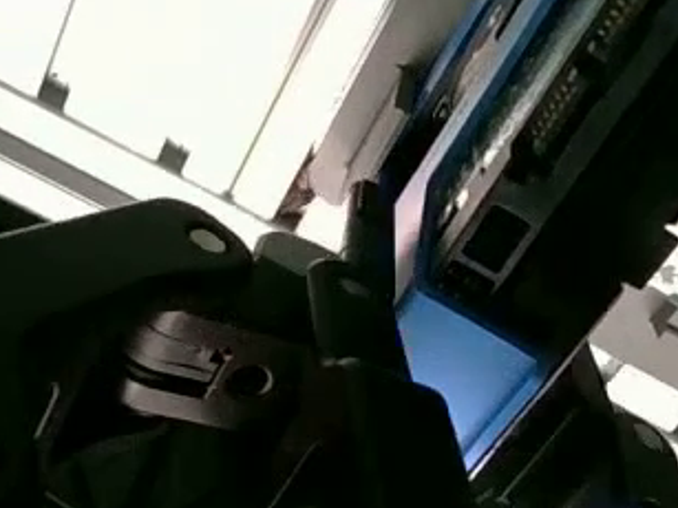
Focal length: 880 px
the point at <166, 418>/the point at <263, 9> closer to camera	point at <166, 418>
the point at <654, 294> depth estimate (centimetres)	27
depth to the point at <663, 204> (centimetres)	11
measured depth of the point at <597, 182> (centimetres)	11
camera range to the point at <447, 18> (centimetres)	25
